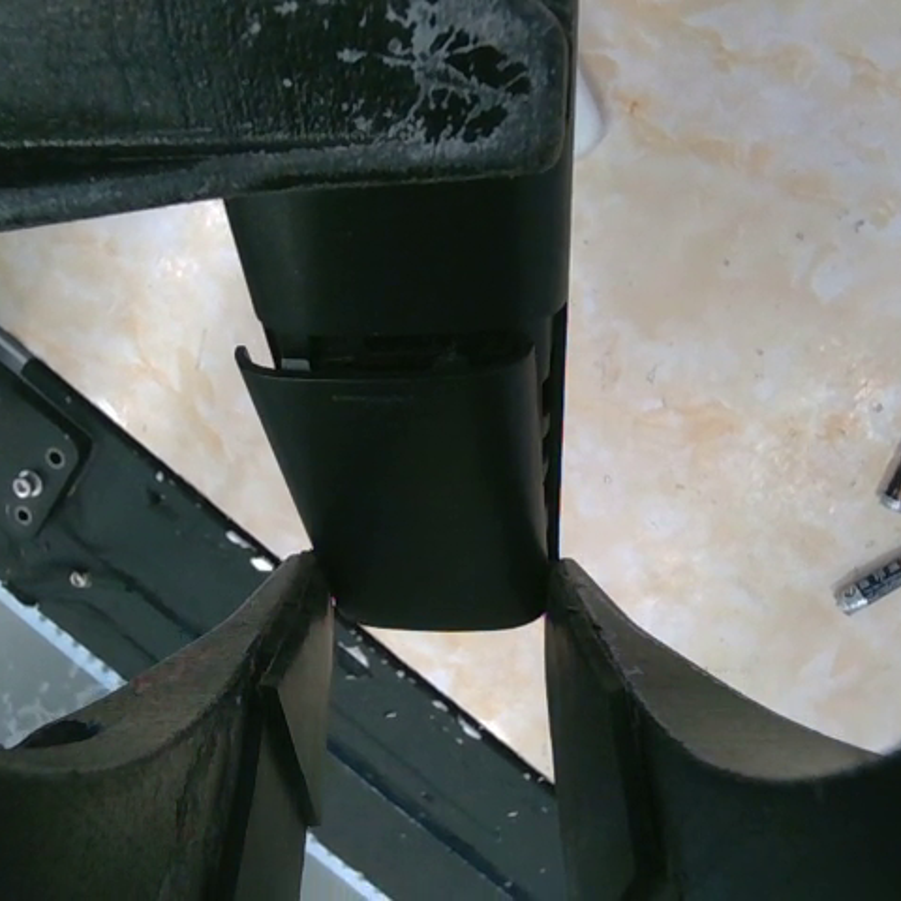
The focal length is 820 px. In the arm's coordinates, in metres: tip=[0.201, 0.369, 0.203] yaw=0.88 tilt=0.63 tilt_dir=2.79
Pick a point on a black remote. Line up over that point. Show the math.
Black remote: pixel (423, 472)
Going straight down, the gripper lands at: (438, 567)
Error right in the picture: about 0.005 m
Error up in the picture: about 0.028 m
Picture right, in the arm's axes = (cos(yaw), sin(yaw)) = (cos(0.88), sin(0.88)) = (0.637, 0.771)
Picture up, in the arm's axes = (-sin(yaw), cos(yaw)) = (-0.771, 0.637)
Move = error right * picture right + error up * picture up = 0.005 * (0.637, 0.771) + 0.028 * (-0.771, 0.637) = (-0.018, 0.022) m
Target = tip + move = (0.201, 0.369) + (-0.018, 0.022) = (0.183, 0.391) m
Distance to move = sqrt((-0.018)^2 + 0.022^2) = 0.028 m
Lined up already (within 0.02 m)? 0.028 >= 0.02, so no
